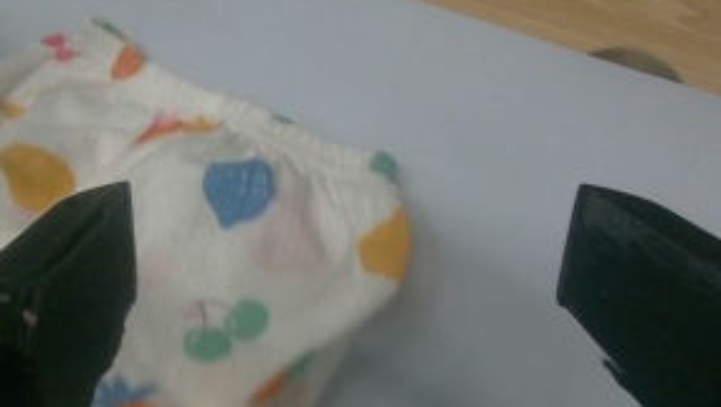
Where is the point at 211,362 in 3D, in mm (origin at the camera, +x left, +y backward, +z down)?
(52, -187, 55)

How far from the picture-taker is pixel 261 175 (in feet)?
0.671

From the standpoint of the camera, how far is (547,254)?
217 mm

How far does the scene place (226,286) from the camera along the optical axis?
0.199 metres

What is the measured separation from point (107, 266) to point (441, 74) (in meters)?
0.216

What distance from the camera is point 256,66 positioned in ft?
0.889

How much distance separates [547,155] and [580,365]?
8.8 centimetres

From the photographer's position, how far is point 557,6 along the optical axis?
1.068 ft

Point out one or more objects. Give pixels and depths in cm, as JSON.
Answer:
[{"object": "garment", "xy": [175, 223], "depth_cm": 19.7}]

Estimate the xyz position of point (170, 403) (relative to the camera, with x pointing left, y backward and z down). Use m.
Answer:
(0.059, -0.168, 0.063)

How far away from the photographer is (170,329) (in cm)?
18.7

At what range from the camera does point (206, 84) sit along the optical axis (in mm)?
265

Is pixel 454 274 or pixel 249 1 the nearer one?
pixel 454 274

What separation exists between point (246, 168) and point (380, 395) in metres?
0.094

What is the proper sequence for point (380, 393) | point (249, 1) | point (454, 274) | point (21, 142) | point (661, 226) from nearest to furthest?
point (661, 226), point (380, 393), point (454, 274), point (21, 142), point (249, 1)

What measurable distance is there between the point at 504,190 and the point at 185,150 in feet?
0.423

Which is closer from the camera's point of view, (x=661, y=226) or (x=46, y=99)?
(x=661, y=226)

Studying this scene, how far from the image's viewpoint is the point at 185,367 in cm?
18.1
